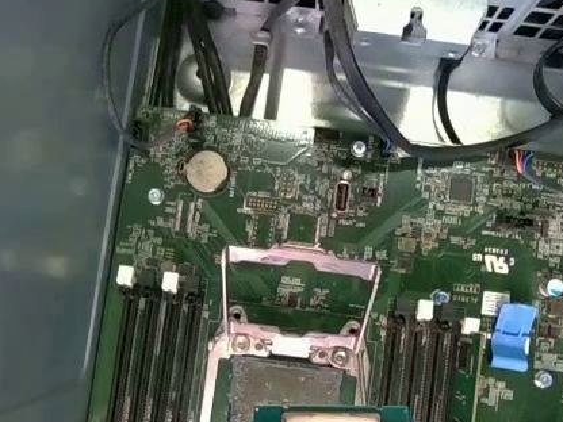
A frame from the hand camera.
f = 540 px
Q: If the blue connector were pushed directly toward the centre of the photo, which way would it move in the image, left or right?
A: Left
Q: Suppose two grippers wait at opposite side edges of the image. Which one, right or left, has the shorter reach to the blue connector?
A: Right
